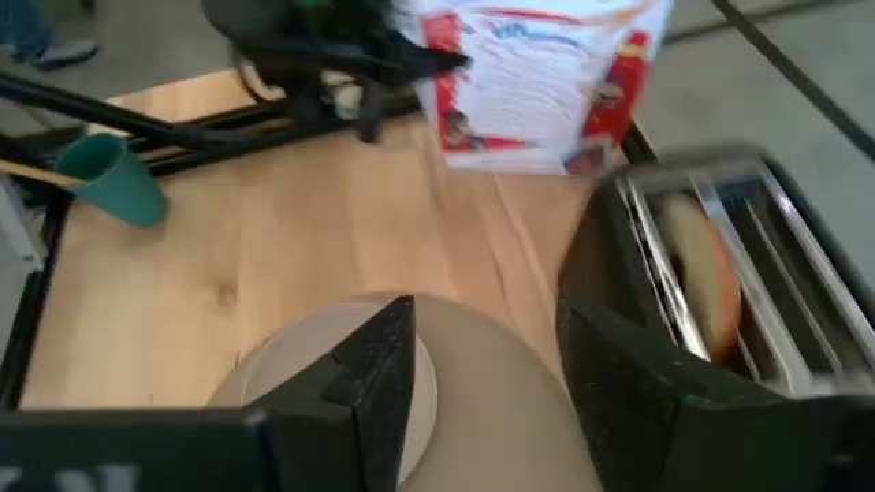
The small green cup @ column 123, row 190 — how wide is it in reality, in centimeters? 6.7 cm.
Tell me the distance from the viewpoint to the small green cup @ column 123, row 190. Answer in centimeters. 49.2 cm.
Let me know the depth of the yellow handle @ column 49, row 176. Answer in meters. 0.445 m.
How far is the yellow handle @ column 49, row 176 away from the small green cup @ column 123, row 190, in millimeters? 63 mm.
